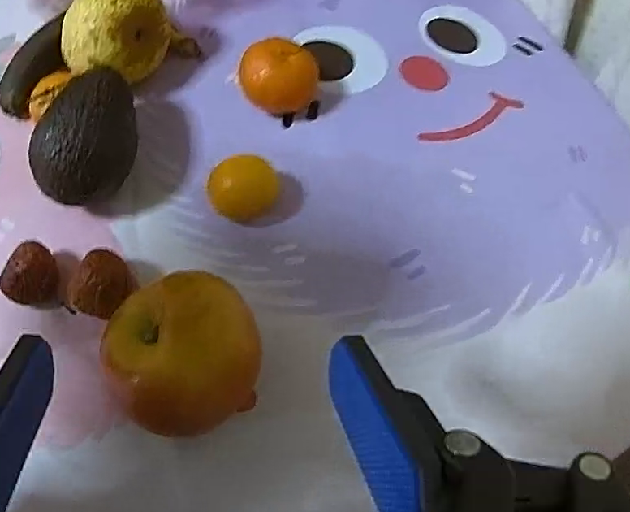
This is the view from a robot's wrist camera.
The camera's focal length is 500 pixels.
Operator: Work out how much farther the spot at [588, 93] lies from the camera than the spot at [161, 503] does.
A. 115 millimeters B. 54 millimeters C. 245 millimeters D. 521 millimeters
Robot: A
Operator: the camera and the avocado located at [84, 136] more than 100 millimeters apart?
A. No B. Yes
Robot: B
Operator: Work out whether the spot at [354, 227] or the apple located at [182, 352] is the more distant one.
A. the spot at [354, 227] B. the apple located at [182, 352]
Robot: A
Operator: In this image, is the spot at [555, 269] over 500 millimeters away from the camera?
A. No B. Yes
Robot: A
Operator: Which is closer: the spot at [31, 507], the spot at [407, 47]?
A. the spot at [407, 47] B. the spot at [31, 507]
Robot: B
